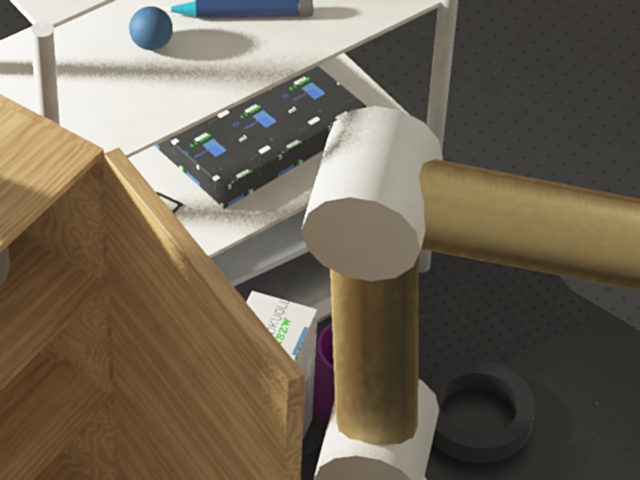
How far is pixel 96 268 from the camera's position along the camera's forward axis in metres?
1.79

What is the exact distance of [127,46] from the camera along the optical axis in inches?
81.10

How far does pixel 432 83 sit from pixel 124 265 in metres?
0.54

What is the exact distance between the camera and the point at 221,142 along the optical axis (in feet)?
7.21

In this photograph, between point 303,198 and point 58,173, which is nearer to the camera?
point 58,173

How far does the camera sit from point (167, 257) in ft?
5.44

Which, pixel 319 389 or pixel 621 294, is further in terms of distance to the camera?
pixel 621 294

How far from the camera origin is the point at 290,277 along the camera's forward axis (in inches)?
90.16

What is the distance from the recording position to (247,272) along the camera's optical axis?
2.37 m

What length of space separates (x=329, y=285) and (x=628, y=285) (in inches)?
21.47

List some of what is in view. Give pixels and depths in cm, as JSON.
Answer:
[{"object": "box", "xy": [261, 136], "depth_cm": 220.6}]

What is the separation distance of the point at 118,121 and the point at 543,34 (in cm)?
196.6

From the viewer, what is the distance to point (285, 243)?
7.867 ft

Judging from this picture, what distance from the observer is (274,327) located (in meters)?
2.11

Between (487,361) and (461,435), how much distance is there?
9.8 cm

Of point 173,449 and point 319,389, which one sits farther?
point 319,389

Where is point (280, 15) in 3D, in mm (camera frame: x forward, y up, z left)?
(2085, 204, 36)

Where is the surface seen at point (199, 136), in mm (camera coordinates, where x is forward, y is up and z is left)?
(2204, 99, 116)
